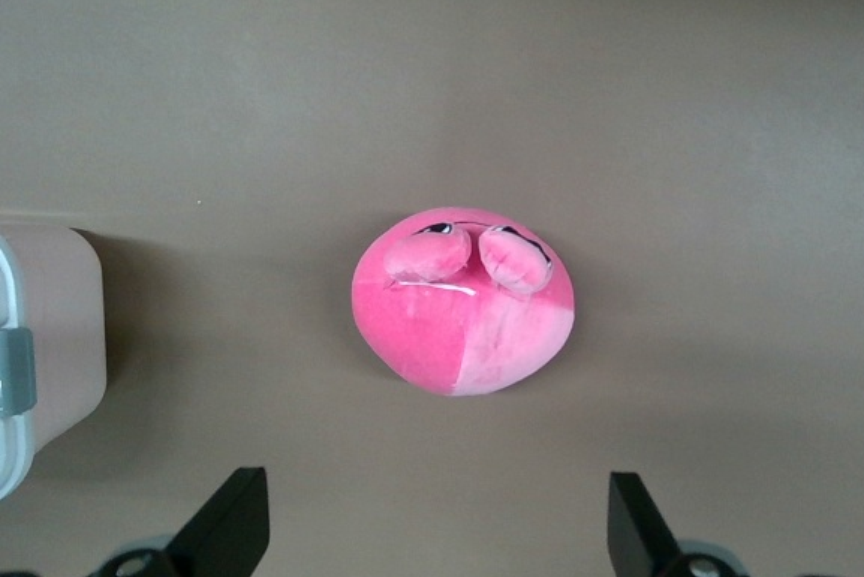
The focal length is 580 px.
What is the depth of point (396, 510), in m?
0.595
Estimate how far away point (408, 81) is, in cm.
53.7
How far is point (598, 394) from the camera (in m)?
0.576
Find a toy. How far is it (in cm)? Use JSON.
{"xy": [460, 295], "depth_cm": 42.2}
